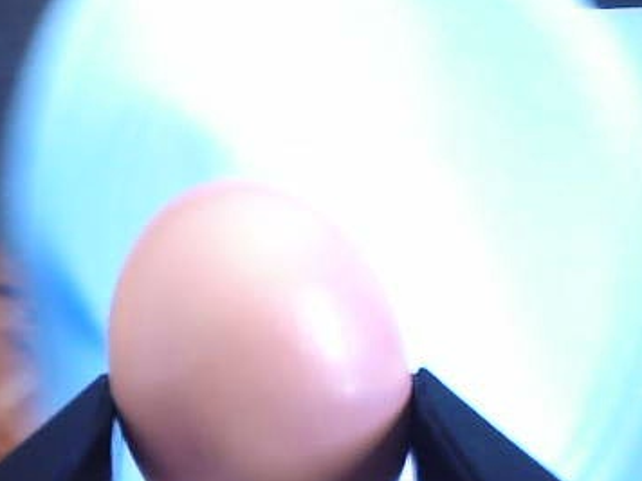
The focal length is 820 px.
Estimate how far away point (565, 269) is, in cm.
23.5
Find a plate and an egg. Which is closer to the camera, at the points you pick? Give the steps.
Plate: at (224, 20), depth ≈ 21.6 cm
Egg: at (260, 377), depth ≈ 10.1 cm
Compare the depths: 10.1 < 21.6
Answer: egg
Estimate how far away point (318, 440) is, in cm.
10.1
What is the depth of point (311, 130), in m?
0.22
